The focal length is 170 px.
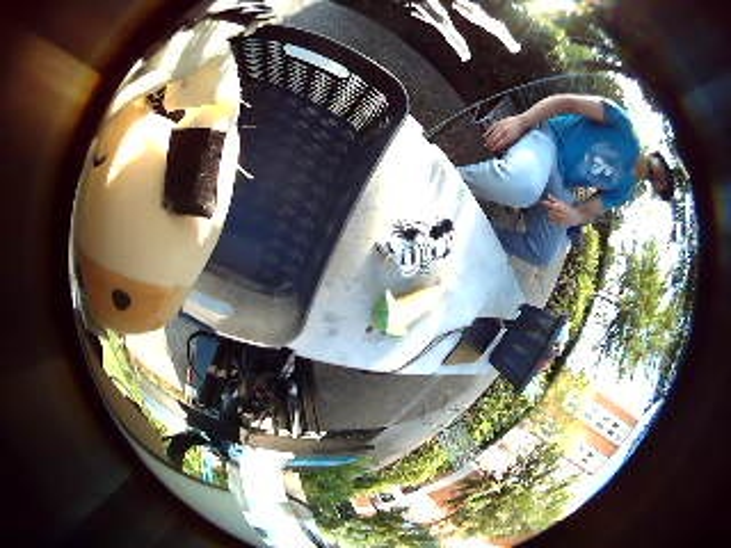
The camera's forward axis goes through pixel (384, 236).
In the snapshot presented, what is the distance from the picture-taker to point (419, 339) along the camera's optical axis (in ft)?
1.63

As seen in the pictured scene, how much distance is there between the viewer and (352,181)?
0.684 feet

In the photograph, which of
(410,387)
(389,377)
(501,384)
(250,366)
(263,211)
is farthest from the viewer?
(501,384)

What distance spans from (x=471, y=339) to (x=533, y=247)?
51.7 cm

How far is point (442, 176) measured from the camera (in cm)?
37.9

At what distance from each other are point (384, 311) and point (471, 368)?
89.1cm

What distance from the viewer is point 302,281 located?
23.5 cm

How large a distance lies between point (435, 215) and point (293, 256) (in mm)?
320

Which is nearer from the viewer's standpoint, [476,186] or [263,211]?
[263,211]

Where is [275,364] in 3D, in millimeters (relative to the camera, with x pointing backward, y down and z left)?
(-478, 399, 379)

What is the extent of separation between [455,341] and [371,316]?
442 millimetres

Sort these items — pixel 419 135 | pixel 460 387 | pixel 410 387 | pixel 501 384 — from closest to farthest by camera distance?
1. pixel 419 135
2. pixel 410 387
3. pixel 460 387
4. pixel 501 384

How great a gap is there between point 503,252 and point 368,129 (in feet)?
2.10

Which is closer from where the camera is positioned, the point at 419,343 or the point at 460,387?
the point at 419,343

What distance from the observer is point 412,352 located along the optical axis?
1.661ft

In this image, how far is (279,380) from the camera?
46.8 cm

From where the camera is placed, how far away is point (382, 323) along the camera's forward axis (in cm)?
35.3

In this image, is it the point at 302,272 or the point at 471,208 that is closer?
the point at 302,272

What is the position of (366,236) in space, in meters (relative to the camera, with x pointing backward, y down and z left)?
(-0.337, -0.031, 0.030)

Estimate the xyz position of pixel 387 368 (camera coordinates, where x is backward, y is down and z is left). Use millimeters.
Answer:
(-488, 375, -18)

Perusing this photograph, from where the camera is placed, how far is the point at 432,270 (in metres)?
0.44

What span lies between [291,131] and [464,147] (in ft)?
4.03

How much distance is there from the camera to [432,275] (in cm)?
44.2
